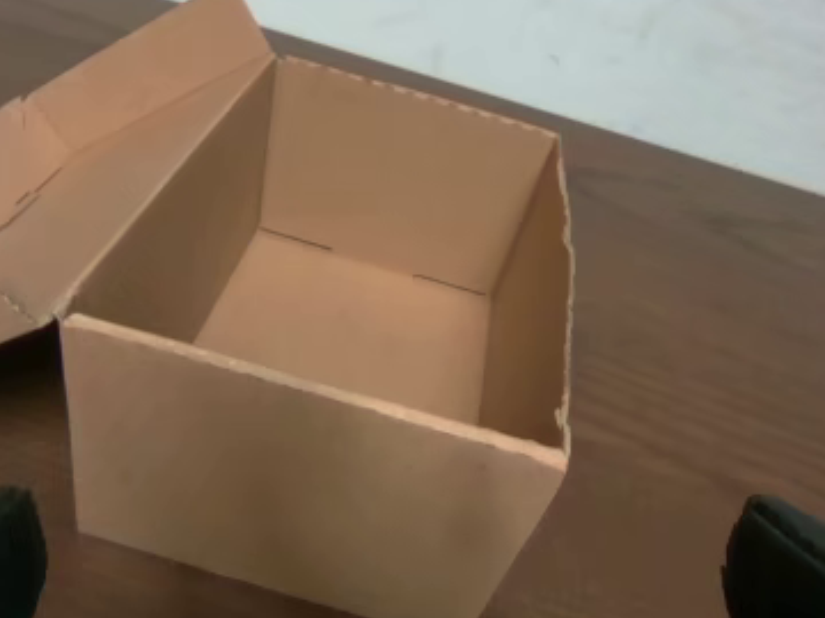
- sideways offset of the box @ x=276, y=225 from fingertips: left 55 mm
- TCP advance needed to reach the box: 291 mm
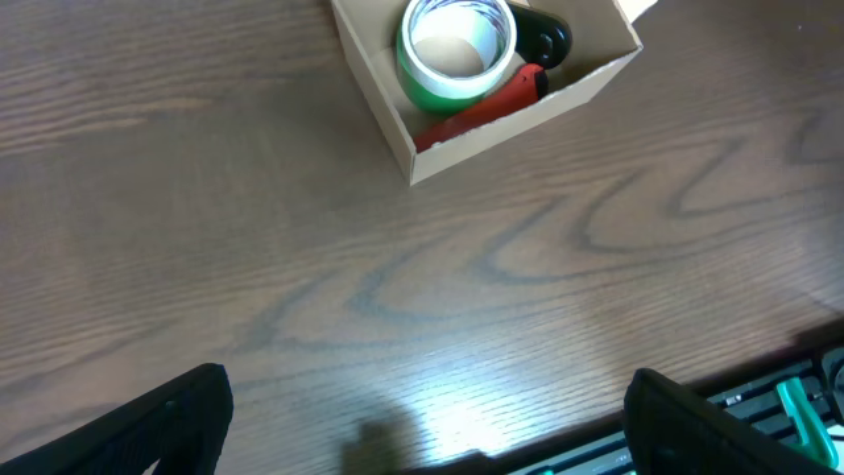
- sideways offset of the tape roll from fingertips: right 40 mm
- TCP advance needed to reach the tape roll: 336 mm
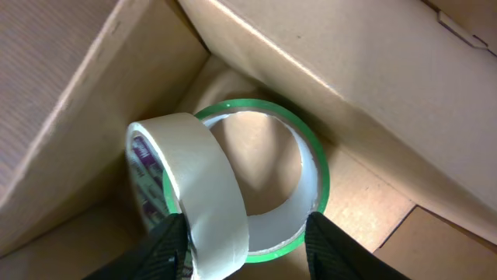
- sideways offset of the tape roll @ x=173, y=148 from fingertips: left 31 mm
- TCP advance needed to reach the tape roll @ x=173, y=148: 23 mm
